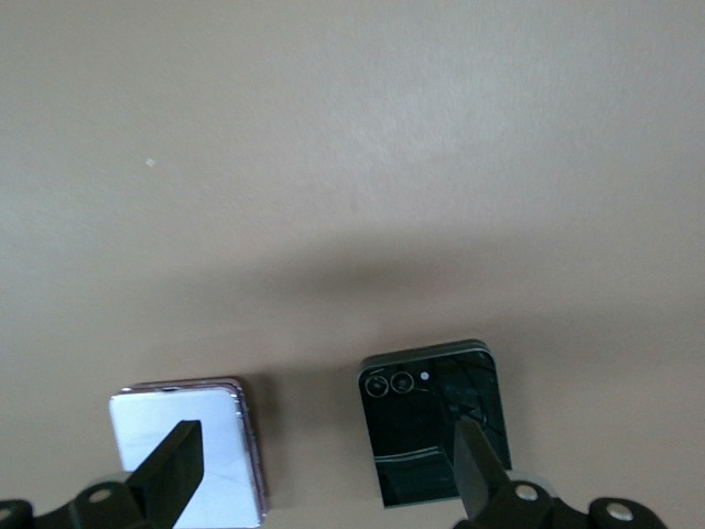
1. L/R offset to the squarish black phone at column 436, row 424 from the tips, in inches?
Approximately 2.0 inches to the right.
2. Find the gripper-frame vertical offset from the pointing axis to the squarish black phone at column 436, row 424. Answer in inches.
The gripper should go 0.9 inches down.
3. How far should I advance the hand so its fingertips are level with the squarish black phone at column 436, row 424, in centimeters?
5.4 centimeters or so.
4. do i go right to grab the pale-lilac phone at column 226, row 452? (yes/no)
no
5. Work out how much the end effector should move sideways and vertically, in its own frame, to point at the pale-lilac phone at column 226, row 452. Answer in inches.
You'd move 2.3 inches to the left and 1.6 inches down.
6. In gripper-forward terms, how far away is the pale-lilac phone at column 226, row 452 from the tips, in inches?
I'd say 2.4 inches.
